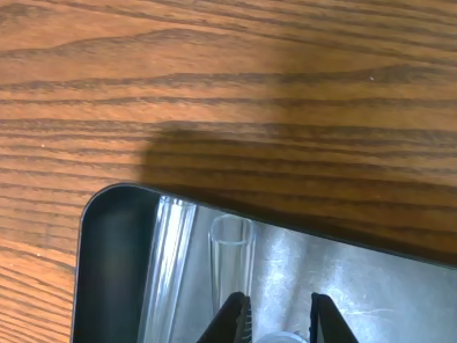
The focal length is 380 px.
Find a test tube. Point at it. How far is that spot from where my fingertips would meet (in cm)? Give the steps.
Where the fingertips would meet: pixel (281, 317), depth ≈ 9.9 cm
Test tube: pixel (175, 210), depth ≈ 18.3 cm
Forward = object depth − fingertip depth = 18.3 − 9.9 = 8.4 cm
Right of the fingertips ≈ -5.1 cm
Down from the fingertips ≈ -2.6 cm
Total distance = √(forward² + right² + down²) = √(8.4² + (-5.1)² + (-2.6)²) = 10.2 cm
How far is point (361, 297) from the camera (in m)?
0.18
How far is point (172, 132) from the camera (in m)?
0.18
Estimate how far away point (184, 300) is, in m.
0.19
